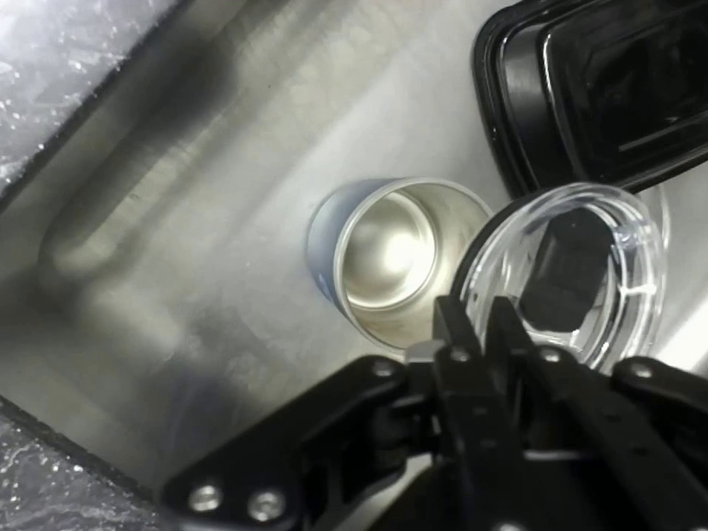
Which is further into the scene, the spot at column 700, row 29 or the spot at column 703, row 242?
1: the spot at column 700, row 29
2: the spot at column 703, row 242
2
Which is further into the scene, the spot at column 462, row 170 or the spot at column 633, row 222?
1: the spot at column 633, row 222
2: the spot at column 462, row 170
2
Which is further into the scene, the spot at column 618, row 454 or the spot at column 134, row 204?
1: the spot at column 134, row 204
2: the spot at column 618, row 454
1
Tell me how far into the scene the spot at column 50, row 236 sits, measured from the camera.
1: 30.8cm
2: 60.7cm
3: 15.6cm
1
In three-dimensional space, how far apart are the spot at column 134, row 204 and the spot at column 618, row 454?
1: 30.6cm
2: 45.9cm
1
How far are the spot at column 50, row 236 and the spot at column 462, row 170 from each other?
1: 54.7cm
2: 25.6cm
2
